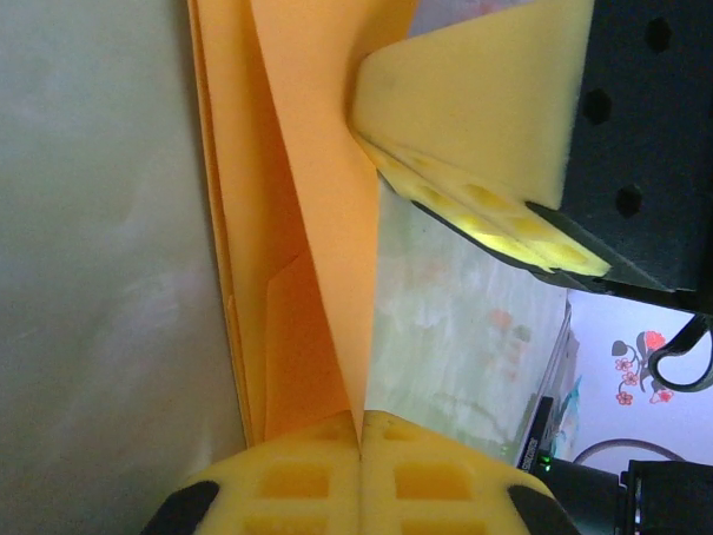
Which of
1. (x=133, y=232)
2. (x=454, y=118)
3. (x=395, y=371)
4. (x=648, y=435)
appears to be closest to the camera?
(x=133, y=232)

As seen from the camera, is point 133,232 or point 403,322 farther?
point 403,322

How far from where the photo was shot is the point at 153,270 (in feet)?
0.201

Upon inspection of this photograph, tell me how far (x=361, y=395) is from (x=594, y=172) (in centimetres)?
5.5

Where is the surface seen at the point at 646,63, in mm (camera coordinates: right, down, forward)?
(49, -34, 76)

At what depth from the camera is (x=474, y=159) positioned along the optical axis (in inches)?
3.07

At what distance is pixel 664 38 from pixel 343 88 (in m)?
0.056

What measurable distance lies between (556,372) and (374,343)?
18.53 inches

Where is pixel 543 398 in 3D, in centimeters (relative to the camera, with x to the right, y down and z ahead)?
(18.2, 12.8, 45.1)

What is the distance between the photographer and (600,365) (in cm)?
64.4

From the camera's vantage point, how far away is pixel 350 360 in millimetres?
82

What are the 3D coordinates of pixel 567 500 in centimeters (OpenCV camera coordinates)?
(15.6, 17.2, 34.1)

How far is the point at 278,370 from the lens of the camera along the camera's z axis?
80mm

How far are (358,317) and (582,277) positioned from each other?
0.200ft

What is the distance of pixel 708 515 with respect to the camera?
29.6 centimetres

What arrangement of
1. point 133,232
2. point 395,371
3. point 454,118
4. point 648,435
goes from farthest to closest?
point 648,435 → point 395,371 → point 454,118 → point 133,232

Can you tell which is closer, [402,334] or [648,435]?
[402,334]

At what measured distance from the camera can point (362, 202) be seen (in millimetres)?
89

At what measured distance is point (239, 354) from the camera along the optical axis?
0.251 feet

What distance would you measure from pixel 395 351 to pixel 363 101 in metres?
0.074

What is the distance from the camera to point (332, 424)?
82mm

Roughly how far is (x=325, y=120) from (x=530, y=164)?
0.035 meters

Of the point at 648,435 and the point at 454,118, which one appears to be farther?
the point at 648,435
